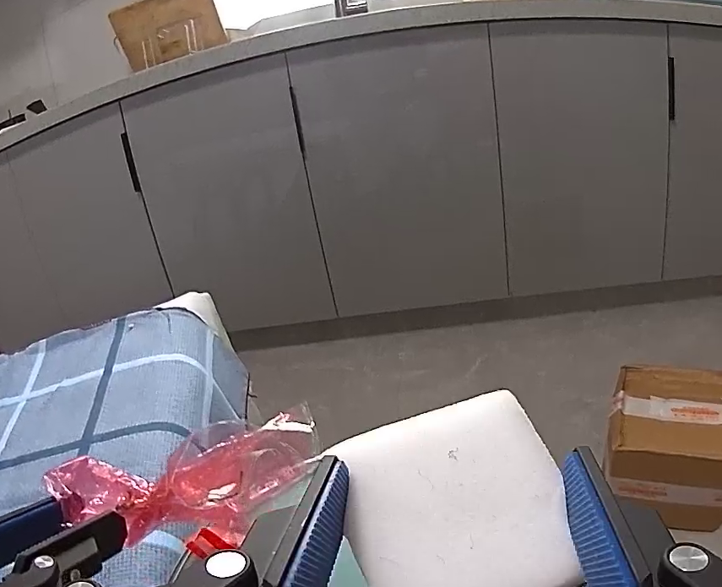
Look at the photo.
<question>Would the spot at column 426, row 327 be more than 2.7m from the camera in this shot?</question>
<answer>No</answer>
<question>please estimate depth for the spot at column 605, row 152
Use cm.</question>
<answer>Maybe 103.6cm.</answer>
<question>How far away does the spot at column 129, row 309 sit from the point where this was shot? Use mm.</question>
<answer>Approximately 1343mm.</answer>
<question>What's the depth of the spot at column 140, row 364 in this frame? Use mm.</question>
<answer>Around 434mm.</answer>
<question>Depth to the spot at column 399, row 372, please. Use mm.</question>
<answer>The depth is 1192mm.</answer>
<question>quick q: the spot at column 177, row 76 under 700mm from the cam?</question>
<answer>No</answer>
